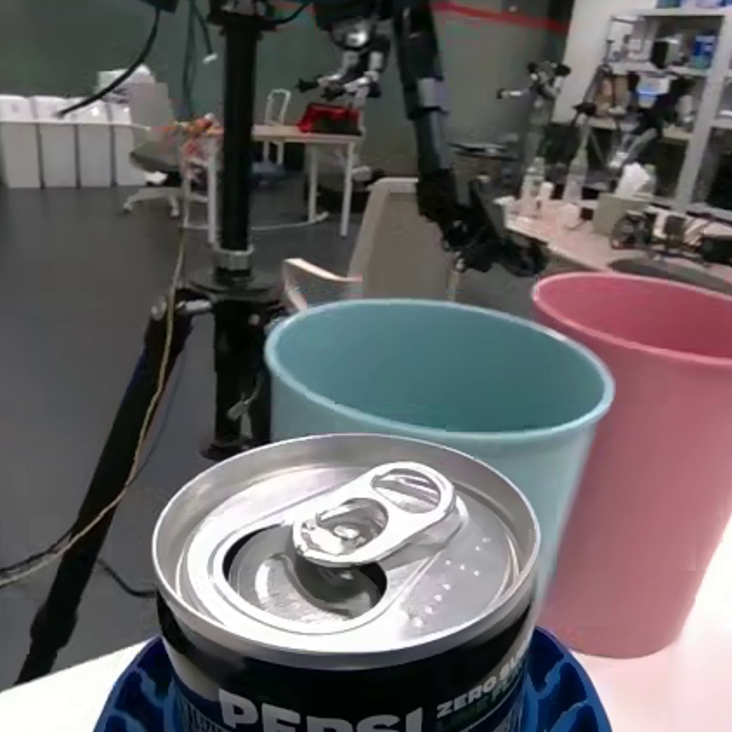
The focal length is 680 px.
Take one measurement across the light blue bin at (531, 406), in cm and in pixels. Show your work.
Physical size: about 16.2 cm
Edges: (296, 318), (580, 478)
Size in the image = sqrt((580 - 296)^2 + (478 - 318)^2) = 326 px
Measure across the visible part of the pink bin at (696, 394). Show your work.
Physical size: about 25.9 cm
Edges: (656, 280), (656, 649)
Size in the image = 649 - 280 = 369 px
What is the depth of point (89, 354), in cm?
286.9
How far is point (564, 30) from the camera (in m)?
7.285
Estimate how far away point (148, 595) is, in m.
1.637
